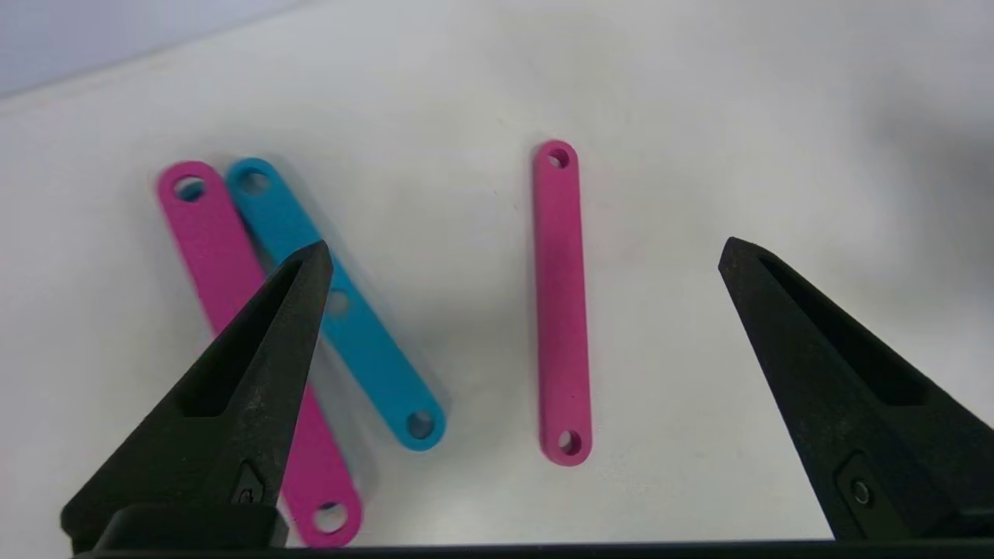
Operator: how long is the lone pink bar near (x=561, y=303) actually, not in the image
Report lengths in meters. Leave out the unit.
Robot: 0.129
Operator: Now find how far the blue bar near (x=342, y=310) is from the lone pink bar near (x=561, y=303). Report lengths in meters. Leave out the unit.
Robot: 0.082
Operator: Not the length, the width: how wide is the lone pink bar near (x=561, y=303) (meters)? Leave out the unit.
Robot: 0.020
Operator: Tell me how far into the scene the lone pink bar near (x=561, y=303) sits, measured from the camera. Report lengths in meters. Leave out the unit.
Robot: 0.194
